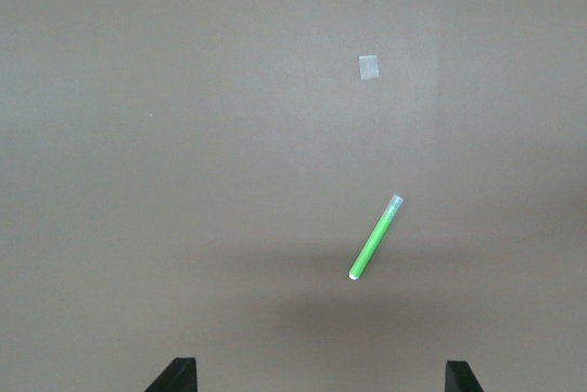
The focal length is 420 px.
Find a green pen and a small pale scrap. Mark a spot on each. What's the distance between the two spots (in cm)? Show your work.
Green pen: at (375, 237), depth ≈ 58.0 cm
Small pale scrap: at (369, 63), depth ≈ 55.6 cm
Difference in the image plane ≈ 23.2 cm
Depth difference = 58.0 - 55.6 = 2.4 cm
Straight-line distance = √(difference in the image plane² + depth difference²) = √(23.2² + 2.4²) = 23.3 cm
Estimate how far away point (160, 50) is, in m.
0.56
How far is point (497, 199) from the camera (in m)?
0.58
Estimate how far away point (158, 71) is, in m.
0.56
